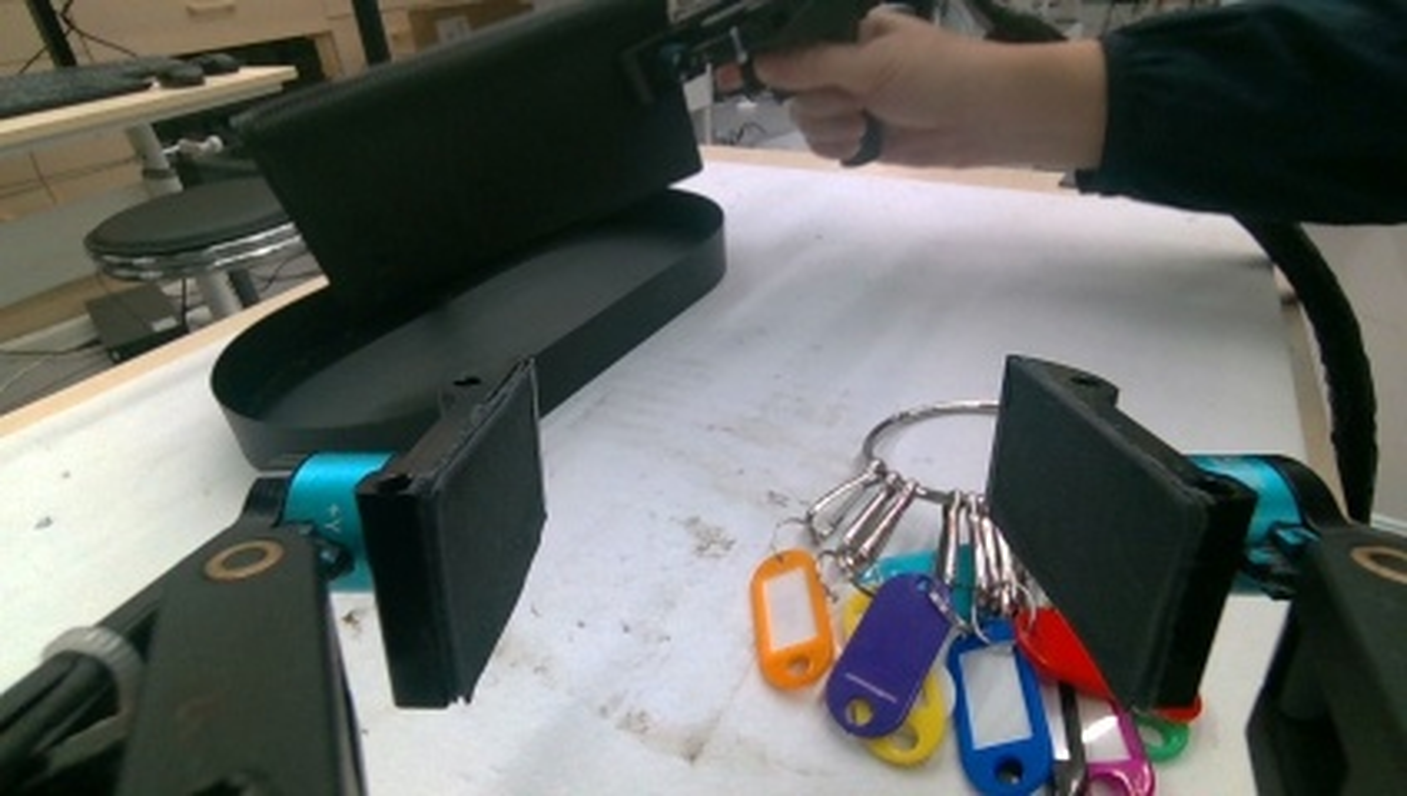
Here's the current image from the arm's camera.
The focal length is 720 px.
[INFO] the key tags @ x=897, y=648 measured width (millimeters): 20
